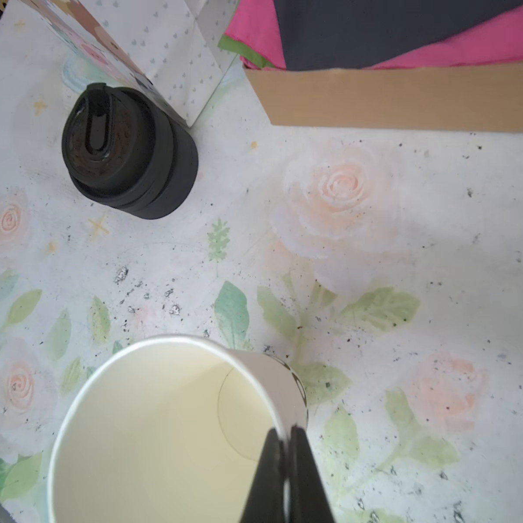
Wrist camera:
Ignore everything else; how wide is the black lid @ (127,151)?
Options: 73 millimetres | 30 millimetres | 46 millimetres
73 millimetres
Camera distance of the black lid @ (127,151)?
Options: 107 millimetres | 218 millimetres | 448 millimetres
218 millimetres
